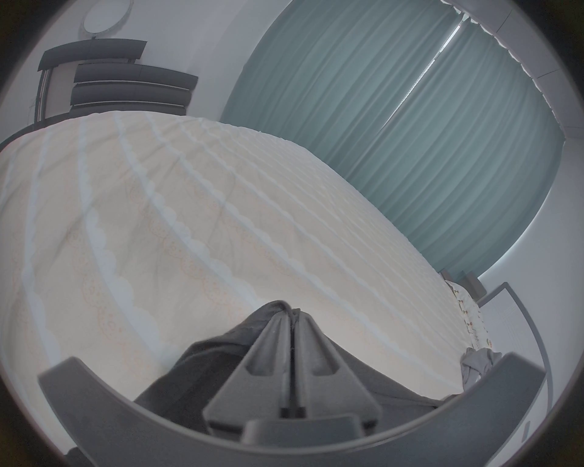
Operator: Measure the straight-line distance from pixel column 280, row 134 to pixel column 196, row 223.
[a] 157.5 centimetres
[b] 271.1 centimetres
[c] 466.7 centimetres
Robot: [a]
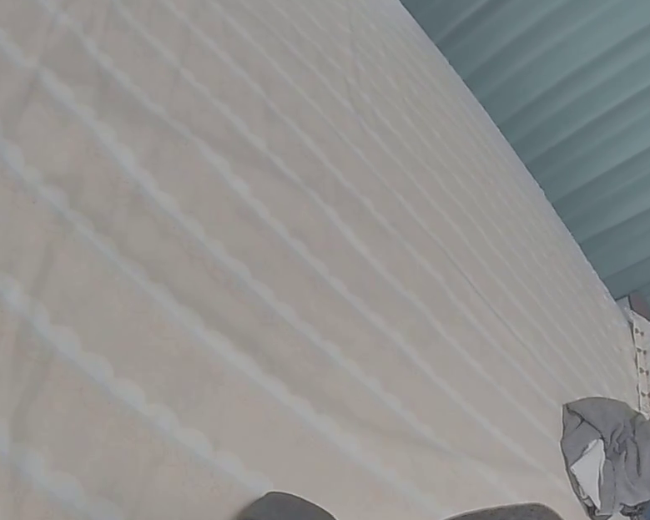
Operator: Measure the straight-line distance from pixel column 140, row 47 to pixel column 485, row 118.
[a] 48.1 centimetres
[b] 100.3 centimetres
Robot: [b]
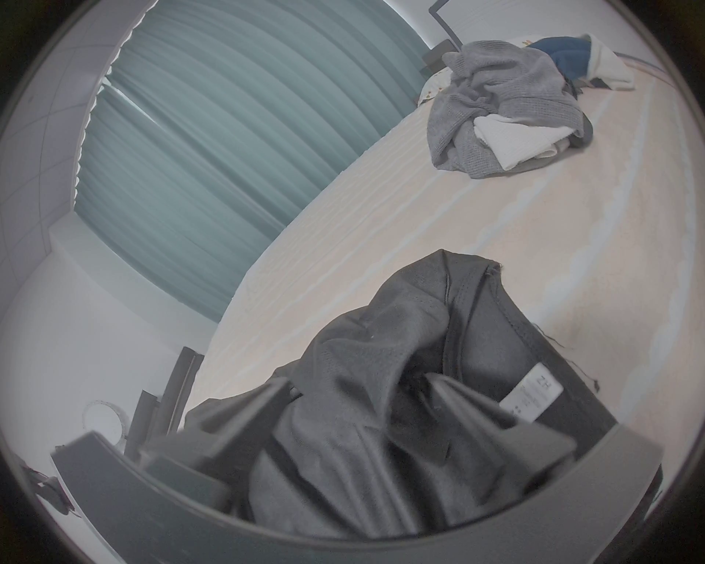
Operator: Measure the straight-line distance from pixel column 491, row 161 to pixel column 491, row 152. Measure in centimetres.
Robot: 1.0 centimetres
